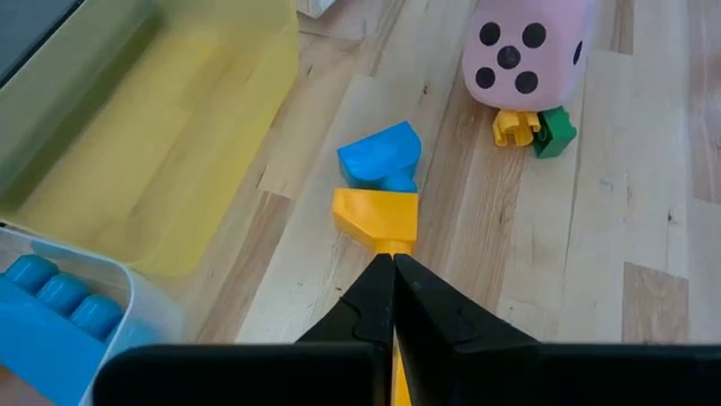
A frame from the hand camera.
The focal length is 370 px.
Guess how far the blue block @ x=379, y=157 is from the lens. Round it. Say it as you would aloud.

twenty-nine centimetres

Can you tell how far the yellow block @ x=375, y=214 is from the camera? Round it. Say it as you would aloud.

twenty-seven centimetres

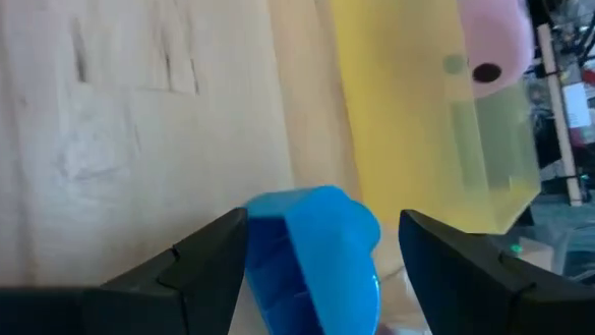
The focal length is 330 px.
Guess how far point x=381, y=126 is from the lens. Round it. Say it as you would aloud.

eighteen centimetres

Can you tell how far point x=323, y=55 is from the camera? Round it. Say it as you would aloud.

eighteen centimetres

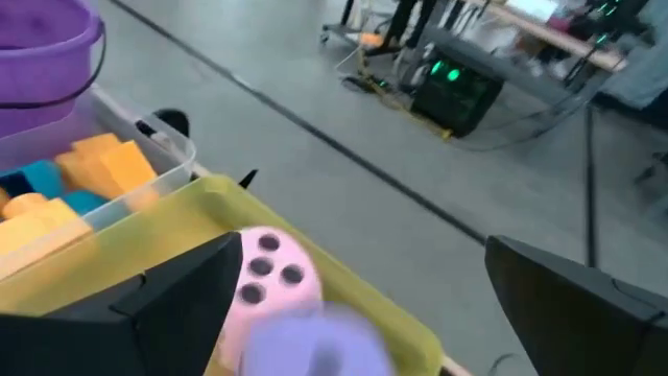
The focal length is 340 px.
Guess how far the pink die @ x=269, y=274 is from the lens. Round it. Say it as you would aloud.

twenty-four centimetres

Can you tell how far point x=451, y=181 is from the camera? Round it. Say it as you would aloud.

two hundred fifteen centimetres

